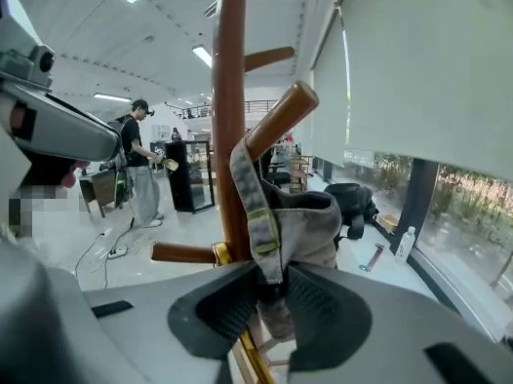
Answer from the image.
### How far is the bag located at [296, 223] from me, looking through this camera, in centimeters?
9.0cm

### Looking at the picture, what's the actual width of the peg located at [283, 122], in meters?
0.017m

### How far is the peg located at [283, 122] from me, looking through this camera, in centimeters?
8.4cm

